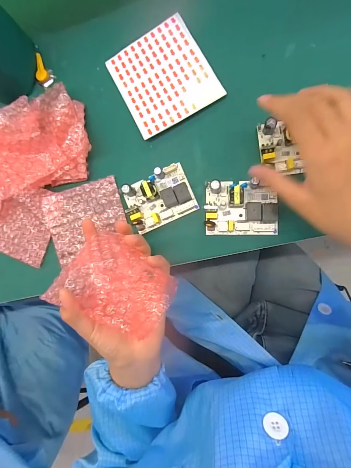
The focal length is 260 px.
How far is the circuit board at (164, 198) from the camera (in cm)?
31.3
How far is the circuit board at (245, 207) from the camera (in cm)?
29.6
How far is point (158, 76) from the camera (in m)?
0.322
